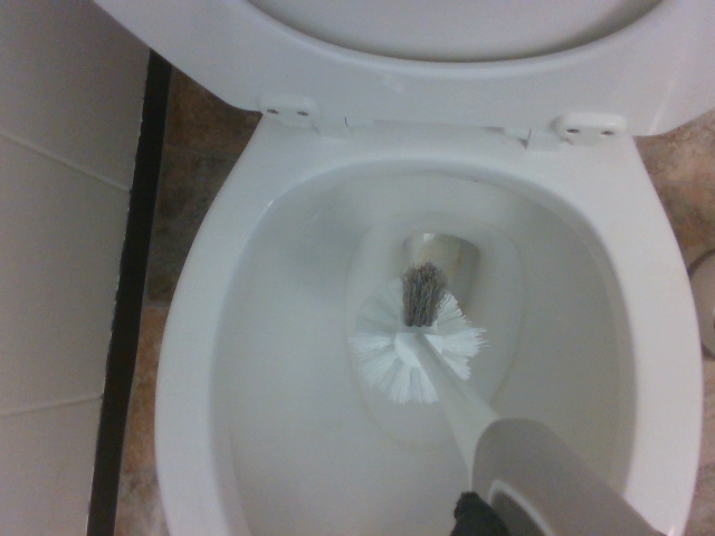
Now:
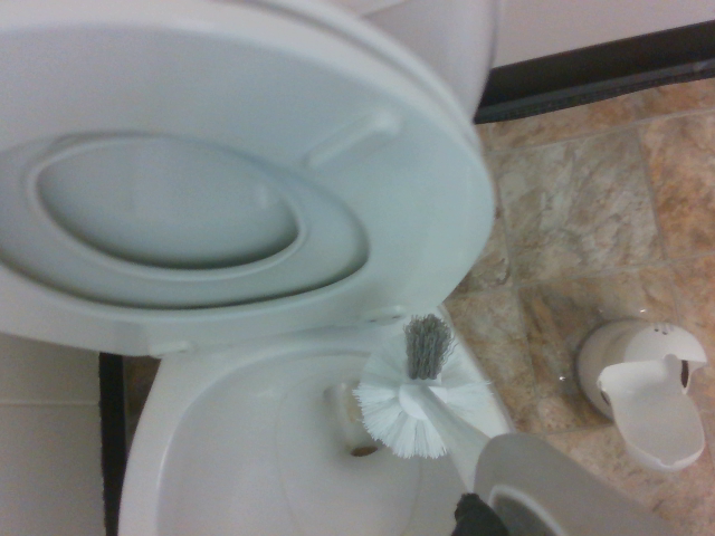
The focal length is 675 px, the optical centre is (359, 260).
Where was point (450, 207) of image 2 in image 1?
out of view
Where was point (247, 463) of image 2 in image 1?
[311, 292]
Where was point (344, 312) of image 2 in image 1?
[542, 106]
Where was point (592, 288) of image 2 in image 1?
out of view
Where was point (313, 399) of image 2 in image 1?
[391, 243]
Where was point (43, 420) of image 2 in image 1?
[67, 188]
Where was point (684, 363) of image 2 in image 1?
out of view
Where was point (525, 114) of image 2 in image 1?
out of view
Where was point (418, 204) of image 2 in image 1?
out of view
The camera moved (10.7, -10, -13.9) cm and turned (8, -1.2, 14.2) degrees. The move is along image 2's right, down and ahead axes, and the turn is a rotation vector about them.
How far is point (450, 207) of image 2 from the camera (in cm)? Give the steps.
Match in image 1: out of view, so can't triangulate
Depth ≈ 38.9 cm
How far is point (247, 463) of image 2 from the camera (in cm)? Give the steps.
Match in image 1: (311, 292)
Lens distortion: small
Corrected for the turn = (311, 292) rotated by (-8, 1.2, -14.2) degrees = (346, 396)
Parallax in x = 346 − 247 = 99 px
Pixels from centre = 346 − 359 = -13 px
Depth = (focal length × move right − pixels from centre × move ahead) ÷ parallax = (675 × 10.7 − (-13) × (-13.9)) ÷ 99 = (7222.5 − 180.7) ÷ 99 = 7041.8 ÷ 99 = 71.1 cm
